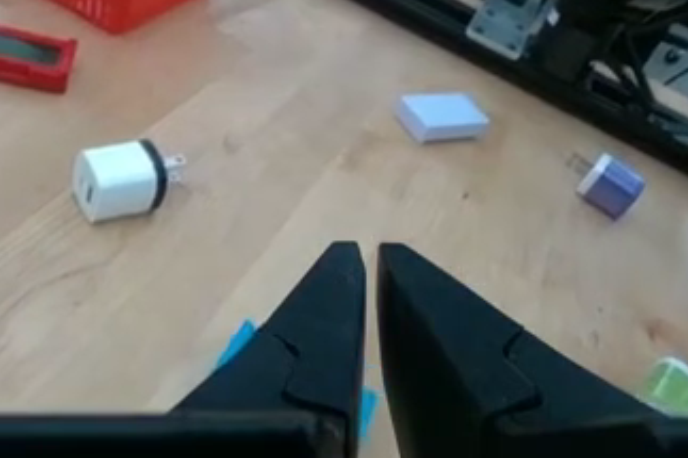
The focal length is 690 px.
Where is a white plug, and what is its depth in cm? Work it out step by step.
Position in the image: (122, 177)
Opposite edges: (122, 143), (135, 215)
Apparent size = √((135 − 122)² + (215 − 143)²) = 73 px
Actual size ≈ 3.3 cm
Distance = focal length × actual size ÷ apparent size = 690 × 3.3 ÷ 73 = 31.2 cm
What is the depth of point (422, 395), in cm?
7.9
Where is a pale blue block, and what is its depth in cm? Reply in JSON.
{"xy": [446, 118], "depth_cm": 47.3}
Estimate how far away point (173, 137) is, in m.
0.383
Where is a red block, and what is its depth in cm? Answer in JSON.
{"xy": [15, 50], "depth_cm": 37.9}
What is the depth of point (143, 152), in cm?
31.9
